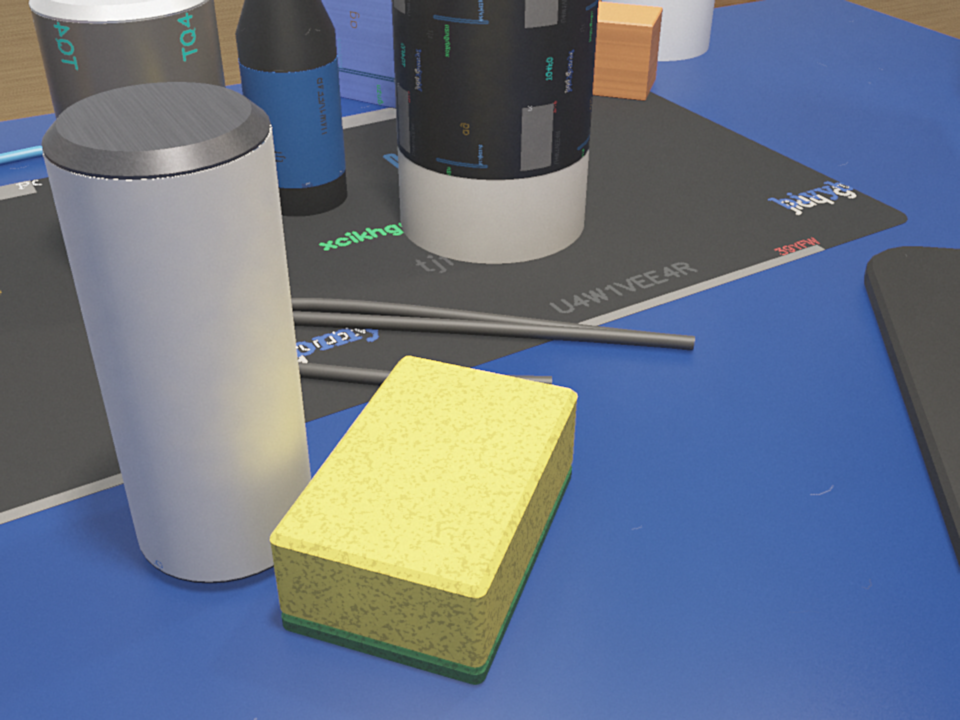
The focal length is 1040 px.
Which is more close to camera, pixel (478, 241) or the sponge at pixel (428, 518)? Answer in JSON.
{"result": "sponge at pixel (428, 518)"}
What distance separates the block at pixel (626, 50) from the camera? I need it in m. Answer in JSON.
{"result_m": 0.620}
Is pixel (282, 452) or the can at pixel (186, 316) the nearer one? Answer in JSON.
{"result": "can at pixel (186, 316)"}
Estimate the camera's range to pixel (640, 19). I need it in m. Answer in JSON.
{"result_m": 0.617}
